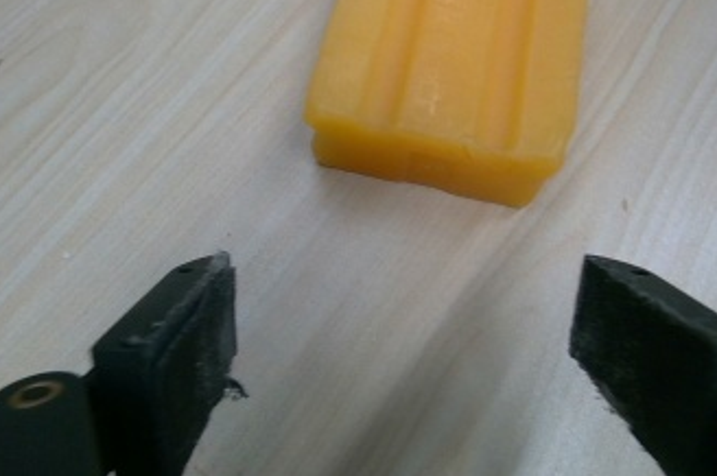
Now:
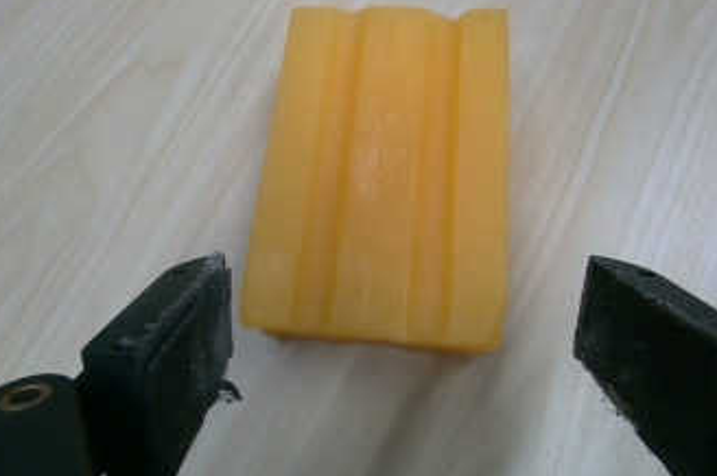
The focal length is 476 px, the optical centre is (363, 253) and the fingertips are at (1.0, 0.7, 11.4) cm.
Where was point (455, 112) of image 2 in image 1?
out of view
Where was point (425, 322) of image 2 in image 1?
[491, 135]
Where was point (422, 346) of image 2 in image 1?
[484, 163]
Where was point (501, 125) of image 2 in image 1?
out of view
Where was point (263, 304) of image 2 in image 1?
[331, 96]
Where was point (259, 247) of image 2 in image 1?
[332, 46]
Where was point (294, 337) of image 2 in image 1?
[341, 164]
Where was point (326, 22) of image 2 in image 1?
out of view
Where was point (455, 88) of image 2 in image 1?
out of view
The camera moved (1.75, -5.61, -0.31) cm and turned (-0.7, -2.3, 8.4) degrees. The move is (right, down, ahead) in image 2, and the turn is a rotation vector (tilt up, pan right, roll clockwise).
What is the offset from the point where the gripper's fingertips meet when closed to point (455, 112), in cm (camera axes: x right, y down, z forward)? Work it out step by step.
Same point in image 1: out of view, so can't triangulate
Depth by eye ≈ 14.2 cm
Right of the camera = (x - centre x) * depth / focal length = (455 - 363) * 14.2 / 476 = 2.7 cm
Down from the camera = (y - centre y) * depth / focal length = (112 - 253) * 14.2 / 476 = -4.2 cm
From the fingertips = (right, down, depth) - fingertips = (2.7, -4.2, 14.2) - (1.0, 0.7, 11.4) = (1.7, -4.9, 2.8) cm
Between the fingers? no
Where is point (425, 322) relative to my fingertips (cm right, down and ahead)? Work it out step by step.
Same point in image 1: (491, 135)
Lens distortion: small
Corrected for the turn = (491, 135) rotated by (0.7, 2.3, -8.4) degrees = (493, 108)
Disparity in y = 108 - 322 = -214 px
Pixels from centre = 108 - 253 = -145 px
Depth = (focal length * move down - pixels from centre * move ahead) / disparity = (476 * (-5.61) - (-145) * (-0.31)) / (-214) = (-2670.36 - 44.95) / (-214) = -2715.31 / (-214) = 12.7 cm
Right of the camera = (x - centre x) * depth / focal length = (425 - 363) * 12.7 / 476 = 1.7 cm
Down from the camera = (y - centre y) * depth / focal length = (322 - 253) * 12.7 / 476 = 1.8 cm
From the fingertips = (right, down, depth) - fingertips = (1.7, 1.8, 12.7) - (1.0, 0.7, 11.4) = (0.7, 1.1, 1.3) cm
Between the fingers? maybe
